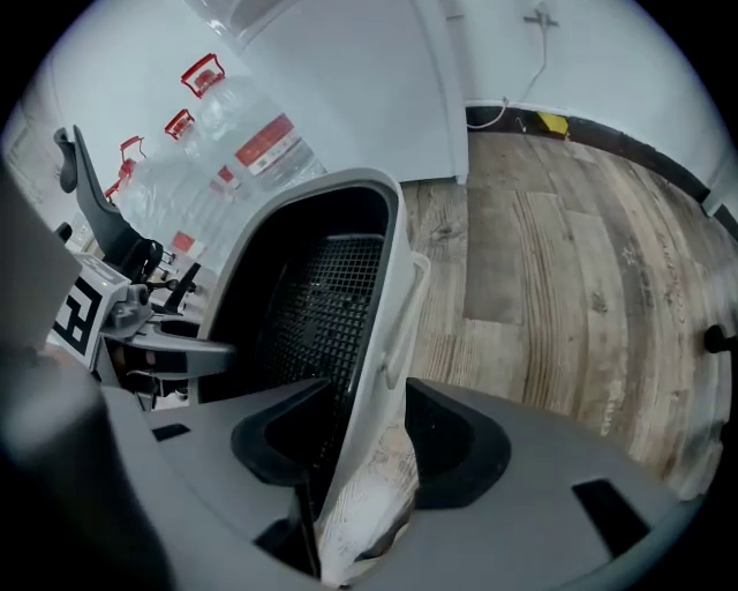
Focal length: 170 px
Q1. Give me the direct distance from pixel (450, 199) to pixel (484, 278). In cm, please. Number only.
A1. 17.0

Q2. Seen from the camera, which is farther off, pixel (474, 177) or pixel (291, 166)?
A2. pixel (291, 166)

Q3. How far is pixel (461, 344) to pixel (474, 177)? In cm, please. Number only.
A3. 32.6

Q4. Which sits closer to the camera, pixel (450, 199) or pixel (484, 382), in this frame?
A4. pixel (484, 382)

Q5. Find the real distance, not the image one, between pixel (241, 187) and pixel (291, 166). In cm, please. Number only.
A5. 20.3

